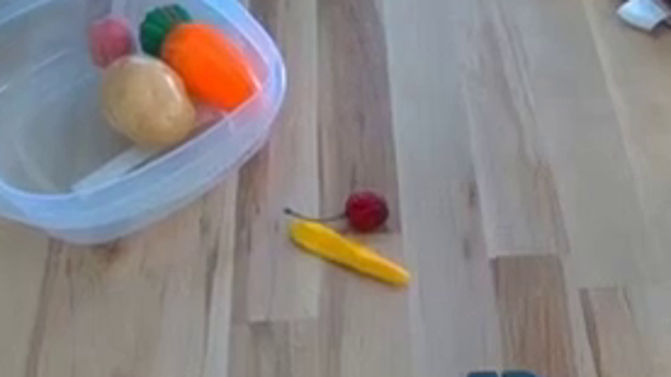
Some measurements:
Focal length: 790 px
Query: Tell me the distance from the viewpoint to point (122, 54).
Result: The camera is 48.5 cm from point (122, 54).
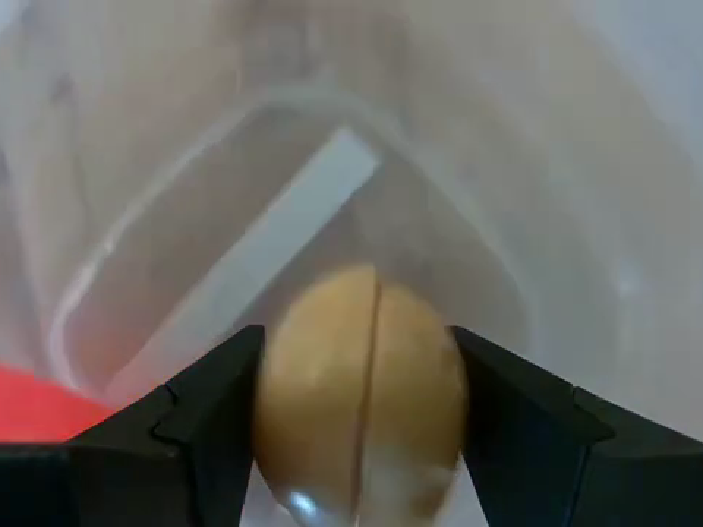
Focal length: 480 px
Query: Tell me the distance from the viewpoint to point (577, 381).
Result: The camera is 13.0 cm from point (577, 381).
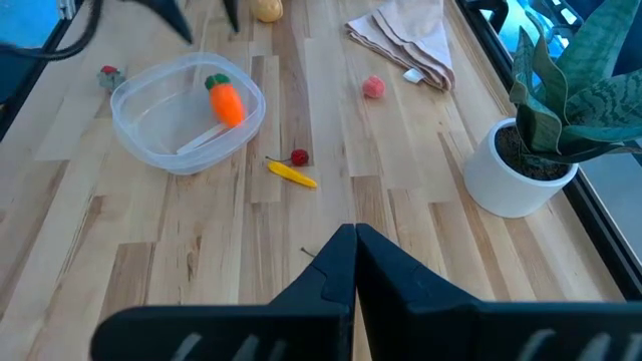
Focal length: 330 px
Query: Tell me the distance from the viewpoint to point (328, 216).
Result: The camera is 37.5 cm from point (328, 216).
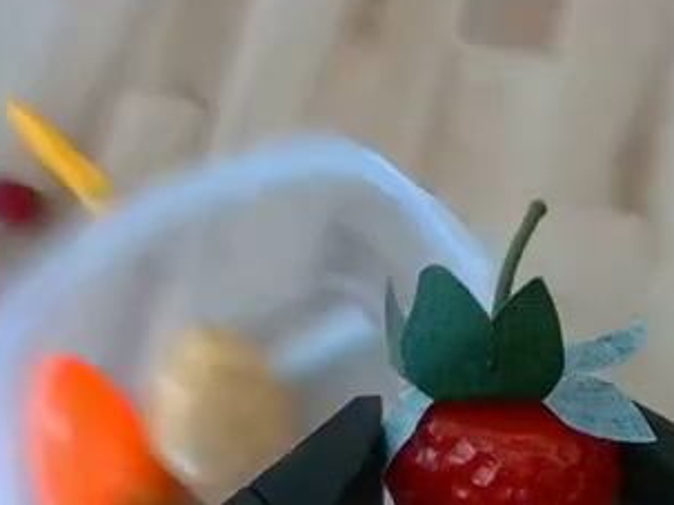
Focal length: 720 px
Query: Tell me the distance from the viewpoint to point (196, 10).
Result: The camera is 33.3 cm from point (196, 10).
